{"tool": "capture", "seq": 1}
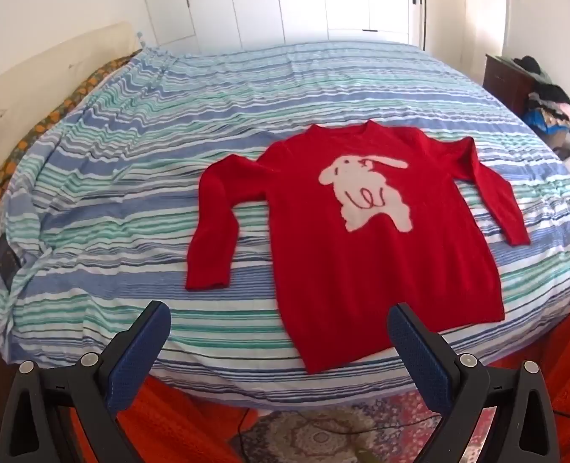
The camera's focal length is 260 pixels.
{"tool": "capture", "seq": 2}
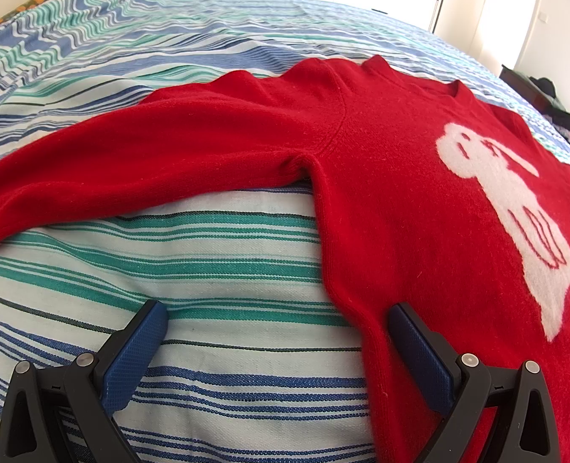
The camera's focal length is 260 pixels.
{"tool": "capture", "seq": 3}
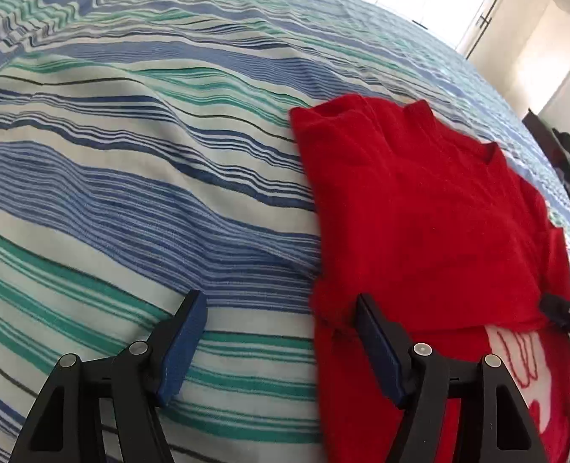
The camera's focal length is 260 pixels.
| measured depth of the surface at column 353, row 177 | 16.5 centimeters. |
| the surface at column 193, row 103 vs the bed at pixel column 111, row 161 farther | The surface at column 193, row 103. |
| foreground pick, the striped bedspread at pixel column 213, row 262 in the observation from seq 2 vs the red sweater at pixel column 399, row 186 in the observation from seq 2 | The striped bedspread. |
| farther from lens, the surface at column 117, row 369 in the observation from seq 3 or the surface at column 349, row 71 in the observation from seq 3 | The surface at column 349, row 71 in the observation from seq 3. |
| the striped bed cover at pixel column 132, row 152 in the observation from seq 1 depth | 60.9 centimeters. |
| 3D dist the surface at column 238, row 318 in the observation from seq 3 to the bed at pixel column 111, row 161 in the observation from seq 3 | 12.5 centimeters. |
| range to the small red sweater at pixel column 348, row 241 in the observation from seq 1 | 35.1 centimeters. |
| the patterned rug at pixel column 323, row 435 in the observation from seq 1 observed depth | 52.9 centimeters. |
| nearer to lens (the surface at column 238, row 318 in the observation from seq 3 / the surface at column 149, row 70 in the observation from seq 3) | The surface at column 238, row 318 in the observation from seq 3. |
